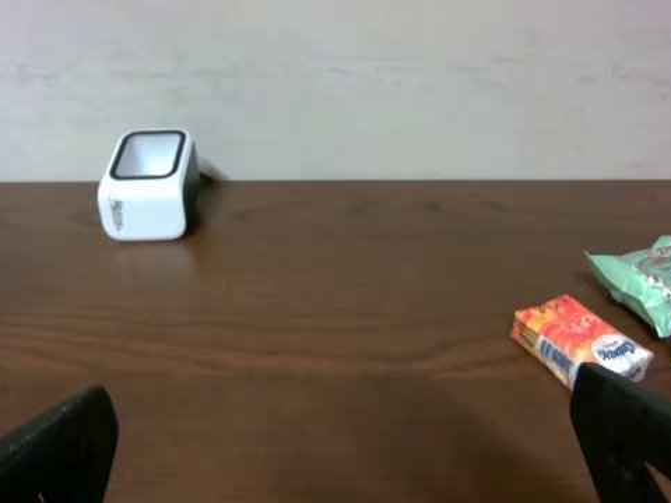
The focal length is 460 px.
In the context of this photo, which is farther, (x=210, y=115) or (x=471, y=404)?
(x=210, y=115)

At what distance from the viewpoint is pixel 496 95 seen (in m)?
0.550

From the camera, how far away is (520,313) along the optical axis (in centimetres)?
33.9

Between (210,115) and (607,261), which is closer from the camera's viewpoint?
(607,261)

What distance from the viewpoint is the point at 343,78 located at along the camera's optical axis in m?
0.536

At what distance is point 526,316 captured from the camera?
0.334 meters

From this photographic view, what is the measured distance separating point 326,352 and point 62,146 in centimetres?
48.3

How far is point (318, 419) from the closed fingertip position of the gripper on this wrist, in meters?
0.207

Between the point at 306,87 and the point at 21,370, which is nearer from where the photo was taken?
the point at 21,370

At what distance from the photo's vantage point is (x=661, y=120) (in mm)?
562

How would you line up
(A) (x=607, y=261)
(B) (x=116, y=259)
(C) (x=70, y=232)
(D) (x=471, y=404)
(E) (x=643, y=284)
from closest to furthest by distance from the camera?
(D) (x=471, y=404), (E) (x=643, y=284), (A) (x=607, y=261), (B) (x=116, y=259), (C) (x=70, y=232)

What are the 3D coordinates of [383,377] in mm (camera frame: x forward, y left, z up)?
(318, -34, -88)

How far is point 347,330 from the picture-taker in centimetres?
36.1

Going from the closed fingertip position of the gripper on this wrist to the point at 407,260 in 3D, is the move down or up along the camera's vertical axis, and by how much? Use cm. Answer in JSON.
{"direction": "up", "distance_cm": 2.6}

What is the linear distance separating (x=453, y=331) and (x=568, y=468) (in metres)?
0.124

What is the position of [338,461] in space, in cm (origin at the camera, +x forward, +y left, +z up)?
(26.4, -0.2, -12.2)

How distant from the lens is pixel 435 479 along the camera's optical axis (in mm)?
254

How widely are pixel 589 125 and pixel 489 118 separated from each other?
0.411 ft

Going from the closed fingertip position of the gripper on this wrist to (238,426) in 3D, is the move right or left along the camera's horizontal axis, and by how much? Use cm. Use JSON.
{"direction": "left", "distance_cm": 6.0}

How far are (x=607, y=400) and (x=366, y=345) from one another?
0.271m

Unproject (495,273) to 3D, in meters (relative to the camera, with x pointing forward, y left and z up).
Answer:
(0.427, -0.150, -0.020)

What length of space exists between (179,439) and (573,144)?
562 millimetres

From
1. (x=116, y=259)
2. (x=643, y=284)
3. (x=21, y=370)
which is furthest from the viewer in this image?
(x=116, y=259)

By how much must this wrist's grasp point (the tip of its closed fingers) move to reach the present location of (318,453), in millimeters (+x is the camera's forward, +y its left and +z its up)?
(173, 9, -85)

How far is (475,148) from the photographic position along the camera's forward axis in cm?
58.7

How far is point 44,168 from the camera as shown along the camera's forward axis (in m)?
0.607

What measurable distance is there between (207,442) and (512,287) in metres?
0.284
